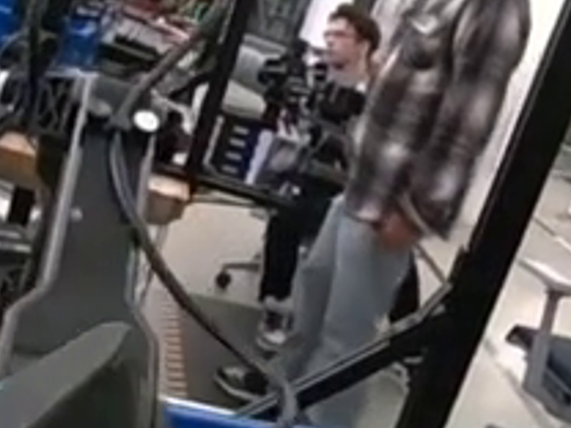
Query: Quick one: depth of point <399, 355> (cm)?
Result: 80.2
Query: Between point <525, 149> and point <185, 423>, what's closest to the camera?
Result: point <185, 423>
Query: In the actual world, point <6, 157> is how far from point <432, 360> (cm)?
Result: 119.0
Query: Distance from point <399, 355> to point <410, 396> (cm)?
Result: 5.4
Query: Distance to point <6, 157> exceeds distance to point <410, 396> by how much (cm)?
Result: 93.2
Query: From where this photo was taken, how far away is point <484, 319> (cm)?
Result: 79.7
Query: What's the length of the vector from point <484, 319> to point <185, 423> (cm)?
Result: 35.6
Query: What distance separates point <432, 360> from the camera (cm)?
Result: 81.1
